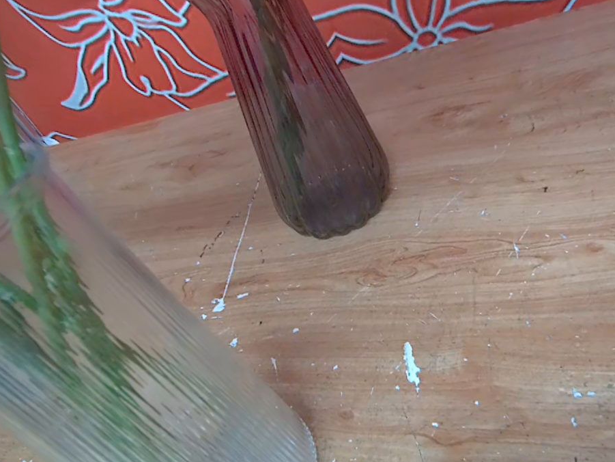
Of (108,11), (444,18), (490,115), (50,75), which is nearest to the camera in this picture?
(490,115)

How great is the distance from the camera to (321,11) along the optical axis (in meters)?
0.598

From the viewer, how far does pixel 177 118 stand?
724mm

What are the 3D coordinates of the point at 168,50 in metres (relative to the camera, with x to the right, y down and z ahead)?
(-0.202, -0.251, 0.707)

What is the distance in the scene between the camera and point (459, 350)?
269mm

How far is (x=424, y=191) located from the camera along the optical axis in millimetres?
379

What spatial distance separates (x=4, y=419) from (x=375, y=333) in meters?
0.202

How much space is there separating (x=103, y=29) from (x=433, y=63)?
1.626ft

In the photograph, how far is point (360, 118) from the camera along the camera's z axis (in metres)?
0.362

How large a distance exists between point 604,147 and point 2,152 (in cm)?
36.8

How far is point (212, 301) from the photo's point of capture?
0.395 metres

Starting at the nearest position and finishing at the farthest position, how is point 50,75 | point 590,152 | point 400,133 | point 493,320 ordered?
point 493,320
point 590,152
point 400,133
point 50,75

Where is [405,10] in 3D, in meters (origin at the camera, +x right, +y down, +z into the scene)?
(0.124, -0.258, 0.564)

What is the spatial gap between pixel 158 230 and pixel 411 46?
381mm

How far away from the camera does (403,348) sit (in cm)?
28.6

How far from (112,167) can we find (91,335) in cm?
58.0

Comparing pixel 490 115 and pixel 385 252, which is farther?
pixel 490 115

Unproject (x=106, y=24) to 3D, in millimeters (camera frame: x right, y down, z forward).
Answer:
(-290, -284, 709)

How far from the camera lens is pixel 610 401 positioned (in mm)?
215

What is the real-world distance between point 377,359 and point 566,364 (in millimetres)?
110

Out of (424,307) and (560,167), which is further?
(560,167)

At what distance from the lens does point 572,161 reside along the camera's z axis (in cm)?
33.2

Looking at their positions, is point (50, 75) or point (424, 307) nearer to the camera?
point (424, 307)
